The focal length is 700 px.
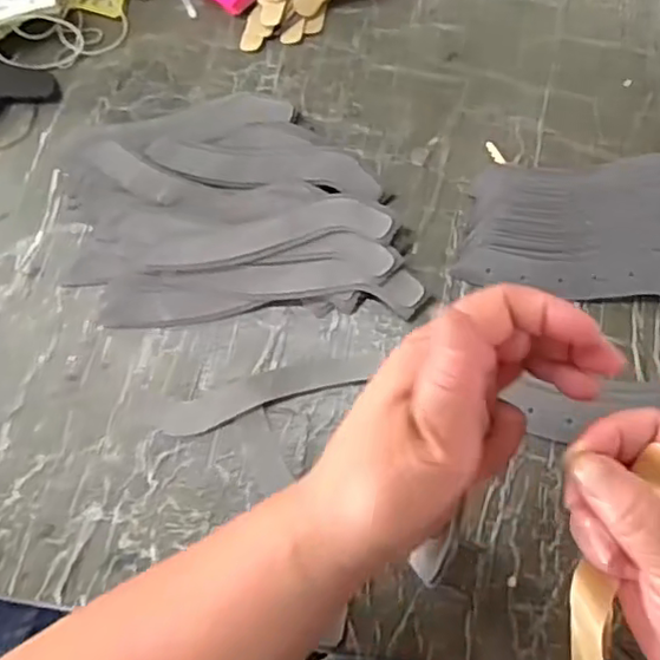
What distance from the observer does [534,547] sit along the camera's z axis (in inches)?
15.44

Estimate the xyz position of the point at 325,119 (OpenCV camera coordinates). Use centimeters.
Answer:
(-0.2, -15.3, 50.1)

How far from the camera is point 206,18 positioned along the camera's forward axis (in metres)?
0.547

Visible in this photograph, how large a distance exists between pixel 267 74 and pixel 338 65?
0.176 feet

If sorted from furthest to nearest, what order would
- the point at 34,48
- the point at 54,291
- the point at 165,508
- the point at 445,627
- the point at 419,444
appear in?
1. the point at 34,48
2. the point at 54,291
3. the point at 165,508
4. the point at 445,627
5. the point at 419,444

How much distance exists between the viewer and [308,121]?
50.2 cm

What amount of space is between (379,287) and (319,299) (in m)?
0.041

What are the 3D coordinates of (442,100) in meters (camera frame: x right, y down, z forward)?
(0.081, -0.167, 0.487)

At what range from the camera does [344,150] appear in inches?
19.19

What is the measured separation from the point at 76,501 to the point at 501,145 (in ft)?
1.128

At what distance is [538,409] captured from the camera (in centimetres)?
40.7

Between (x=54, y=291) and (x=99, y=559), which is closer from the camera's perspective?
(x=99, y=559)

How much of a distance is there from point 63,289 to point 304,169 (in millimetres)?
175

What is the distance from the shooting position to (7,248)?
52.5cm

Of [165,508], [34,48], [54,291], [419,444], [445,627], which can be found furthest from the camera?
[34,48]

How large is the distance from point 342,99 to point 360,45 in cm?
5.1

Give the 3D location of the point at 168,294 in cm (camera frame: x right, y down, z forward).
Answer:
(-9.9, -2.6, 47.6)

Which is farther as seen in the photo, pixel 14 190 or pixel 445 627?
pixel 14 190

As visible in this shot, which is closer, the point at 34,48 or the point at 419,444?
the point at 419,444

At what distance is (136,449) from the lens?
464 mm

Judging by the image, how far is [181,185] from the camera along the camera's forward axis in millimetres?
492

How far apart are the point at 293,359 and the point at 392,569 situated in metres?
0.138

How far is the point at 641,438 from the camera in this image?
26.2 cm
